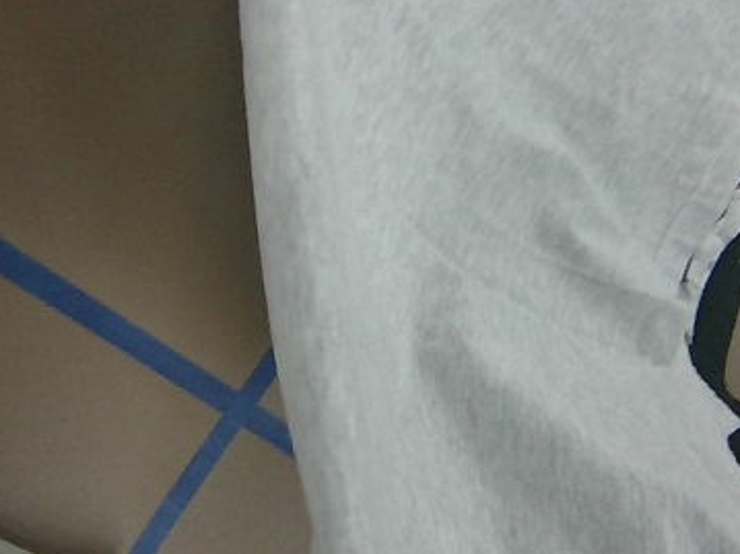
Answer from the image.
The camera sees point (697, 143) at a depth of 16.4 in.
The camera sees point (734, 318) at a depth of 19.4 in.
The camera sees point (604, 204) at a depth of 15.3 in.
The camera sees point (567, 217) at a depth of 14.8 in.
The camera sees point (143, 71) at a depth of 11.5 in.
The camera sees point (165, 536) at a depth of 13.5 in.
